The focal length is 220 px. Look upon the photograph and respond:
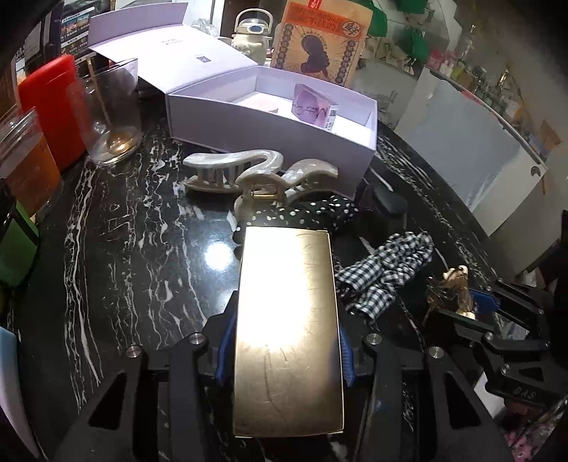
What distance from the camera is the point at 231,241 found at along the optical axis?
6.00 inches

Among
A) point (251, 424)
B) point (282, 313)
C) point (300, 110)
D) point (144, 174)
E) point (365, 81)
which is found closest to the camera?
point (251, 424)

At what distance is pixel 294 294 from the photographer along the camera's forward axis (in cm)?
9.3

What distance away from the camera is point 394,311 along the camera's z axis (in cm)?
14.1

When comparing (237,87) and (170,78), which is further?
(237,87)

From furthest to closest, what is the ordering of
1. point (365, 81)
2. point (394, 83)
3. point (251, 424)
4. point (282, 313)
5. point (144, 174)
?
1. point (365, 81)
2. point (394, 83)
3. point (144, 174)
4. point (282, 313)
5. point (251, 424)

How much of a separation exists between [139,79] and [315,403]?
32.5cm

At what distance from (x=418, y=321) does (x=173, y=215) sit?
21.1 cm

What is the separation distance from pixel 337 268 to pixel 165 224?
135mm

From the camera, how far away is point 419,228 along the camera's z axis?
20.0 centimetres

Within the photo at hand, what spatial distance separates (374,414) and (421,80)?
195.1 cm

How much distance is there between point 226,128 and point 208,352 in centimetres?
19.3

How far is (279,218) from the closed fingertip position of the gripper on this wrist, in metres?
0.049

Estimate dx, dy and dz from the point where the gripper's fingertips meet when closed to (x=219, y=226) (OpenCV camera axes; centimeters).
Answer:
(-4.7, -4.6, 2.8)

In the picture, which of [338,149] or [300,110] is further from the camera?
[300,110]

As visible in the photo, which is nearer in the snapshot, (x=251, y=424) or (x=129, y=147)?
(x=251, y=424)

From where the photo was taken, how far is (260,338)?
80 mm

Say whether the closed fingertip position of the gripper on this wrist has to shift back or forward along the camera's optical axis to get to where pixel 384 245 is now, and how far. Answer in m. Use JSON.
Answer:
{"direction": "forward", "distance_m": 0.021}

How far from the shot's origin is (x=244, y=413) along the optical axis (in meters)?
0.062

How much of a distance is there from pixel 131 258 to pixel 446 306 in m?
0.222

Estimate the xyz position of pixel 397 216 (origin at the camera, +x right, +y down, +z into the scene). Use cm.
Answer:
(9.0, -1.9, 15.3)

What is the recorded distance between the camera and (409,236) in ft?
0.483

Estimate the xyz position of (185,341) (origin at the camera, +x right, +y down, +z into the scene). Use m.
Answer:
(-0.038, 0.040, 0.074)

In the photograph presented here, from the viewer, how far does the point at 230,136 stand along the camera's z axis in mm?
194

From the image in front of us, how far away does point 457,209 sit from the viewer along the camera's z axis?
0.250 metres

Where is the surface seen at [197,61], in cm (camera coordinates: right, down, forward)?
(-12.1, -25.2, 21.2)

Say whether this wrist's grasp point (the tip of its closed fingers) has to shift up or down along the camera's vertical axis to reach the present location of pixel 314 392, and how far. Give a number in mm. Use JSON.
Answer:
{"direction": "down", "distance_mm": 24}
